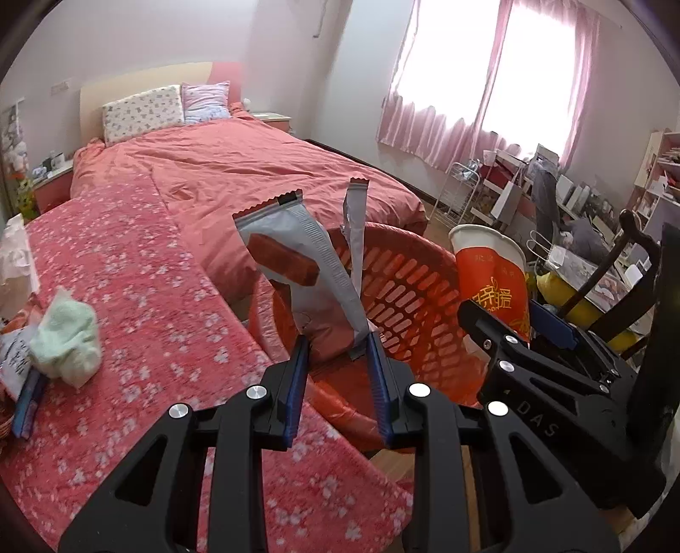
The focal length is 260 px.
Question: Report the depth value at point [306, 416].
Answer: around 5.8in

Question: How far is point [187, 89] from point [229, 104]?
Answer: around 18.1in

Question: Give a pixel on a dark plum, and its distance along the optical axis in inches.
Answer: not found

